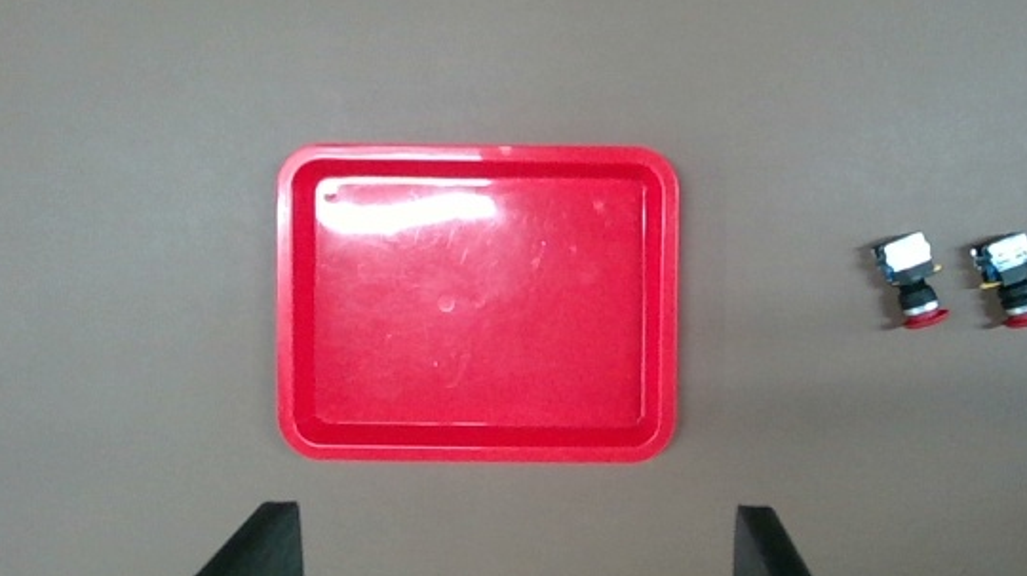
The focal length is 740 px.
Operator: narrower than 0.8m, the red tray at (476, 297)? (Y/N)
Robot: Y.
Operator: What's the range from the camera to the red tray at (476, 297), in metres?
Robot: I'd say 0.642m.
